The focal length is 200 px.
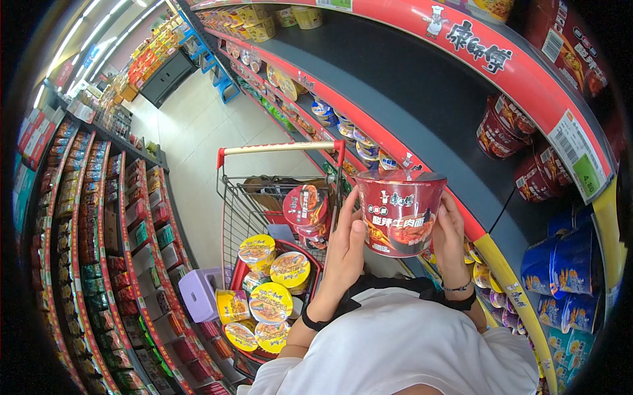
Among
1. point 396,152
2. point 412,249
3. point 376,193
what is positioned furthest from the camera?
point 396,152

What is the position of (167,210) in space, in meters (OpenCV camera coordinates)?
(-1.454, 0.125, 1.479)

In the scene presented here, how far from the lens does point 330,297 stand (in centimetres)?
28.4

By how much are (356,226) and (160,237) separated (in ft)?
6.270

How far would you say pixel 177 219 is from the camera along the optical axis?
1.663 meters

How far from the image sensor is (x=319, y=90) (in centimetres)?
49.7

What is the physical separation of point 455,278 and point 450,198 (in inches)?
5.36

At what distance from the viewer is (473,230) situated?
318 mm

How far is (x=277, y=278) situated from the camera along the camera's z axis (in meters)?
0.597

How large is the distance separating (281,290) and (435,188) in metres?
0.517

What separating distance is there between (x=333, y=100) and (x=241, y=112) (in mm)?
1673

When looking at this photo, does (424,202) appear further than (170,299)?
No

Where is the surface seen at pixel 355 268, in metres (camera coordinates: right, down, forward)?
(0.043, 0.099, 0.267)

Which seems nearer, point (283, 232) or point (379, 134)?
point (379, 134)

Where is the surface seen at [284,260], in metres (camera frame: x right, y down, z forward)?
(-0.131, 0.211, 0.648)

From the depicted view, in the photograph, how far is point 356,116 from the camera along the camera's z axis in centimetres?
44.8

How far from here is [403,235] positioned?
0.241 meters

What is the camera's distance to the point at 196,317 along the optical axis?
0.923m

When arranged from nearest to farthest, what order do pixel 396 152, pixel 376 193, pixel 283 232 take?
1. pixel 376 193
2. pixel 396 152
3. pixel 283 232

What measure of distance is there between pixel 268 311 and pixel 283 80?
896mm

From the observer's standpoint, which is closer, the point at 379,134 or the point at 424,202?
the point at 424,202

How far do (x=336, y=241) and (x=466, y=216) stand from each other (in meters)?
0.261

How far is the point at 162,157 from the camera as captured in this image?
5.655 ft
